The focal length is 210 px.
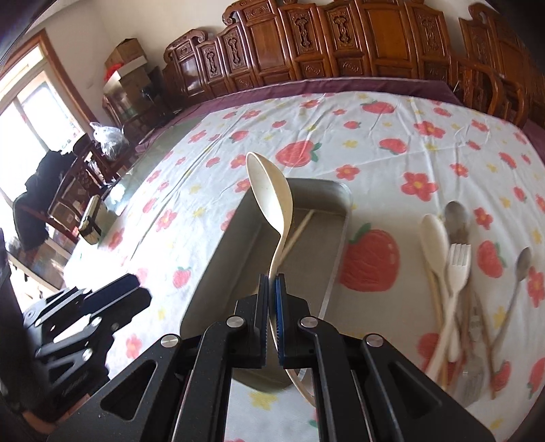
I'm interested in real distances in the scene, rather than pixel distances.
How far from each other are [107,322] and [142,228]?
1.101ft

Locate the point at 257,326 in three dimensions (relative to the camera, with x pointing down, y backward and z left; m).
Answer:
(0.040, -0.079, 0.006)

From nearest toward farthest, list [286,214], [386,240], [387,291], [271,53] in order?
[286,214]
[387,291]
[386,240]
[271,53]

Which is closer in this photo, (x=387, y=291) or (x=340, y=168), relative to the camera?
(x=387, y=291)

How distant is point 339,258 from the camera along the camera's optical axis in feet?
0.54

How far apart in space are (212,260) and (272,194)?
0.10 metres

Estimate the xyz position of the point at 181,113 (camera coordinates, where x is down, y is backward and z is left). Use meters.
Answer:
(-0.918, -1.360, 0.705)

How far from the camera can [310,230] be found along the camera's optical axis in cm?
24.8

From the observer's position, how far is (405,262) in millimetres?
187

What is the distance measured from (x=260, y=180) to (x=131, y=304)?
0.438 ft

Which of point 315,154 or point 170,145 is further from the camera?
point 170,145

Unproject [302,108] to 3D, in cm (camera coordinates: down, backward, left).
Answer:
(-30.0, -45.6, -7.8)

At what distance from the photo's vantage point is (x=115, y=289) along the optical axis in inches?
5.14

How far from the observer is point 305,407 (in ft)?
0.45

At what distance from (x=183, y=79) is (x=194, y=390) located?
191.6 cm

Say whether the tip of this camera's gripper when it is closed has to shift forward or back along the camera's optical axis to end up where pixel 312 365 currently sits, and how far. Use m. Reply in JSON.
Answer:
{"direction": "back", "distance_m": 0.063}

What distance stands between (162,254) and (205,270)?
16.4 centimetres

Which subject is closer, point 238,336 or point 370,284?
point 238,336

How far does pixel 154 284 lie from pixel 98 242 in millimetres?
347

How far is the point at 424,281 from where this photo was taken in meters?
0.17

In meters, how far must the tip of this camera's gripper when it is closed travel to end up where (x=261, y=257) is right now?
0.12

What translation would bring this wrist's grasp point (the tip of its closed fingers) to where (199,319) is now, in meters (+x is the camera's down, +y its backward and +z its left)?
(0.054, -0.060, 0.074)

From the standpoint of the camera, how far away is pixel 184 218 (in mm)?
346

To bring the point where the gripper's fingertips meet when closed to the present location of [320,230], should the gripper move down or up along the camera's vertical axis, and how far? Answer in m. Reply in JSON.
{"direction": "up", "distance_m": 0.036}

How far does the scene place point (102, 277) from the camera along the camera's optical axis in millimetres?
344

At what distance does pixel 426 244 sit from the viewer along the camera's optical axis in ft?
0.57

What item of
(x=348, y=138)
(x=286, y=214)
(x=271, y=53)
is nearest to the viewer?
(x=286, y=214)
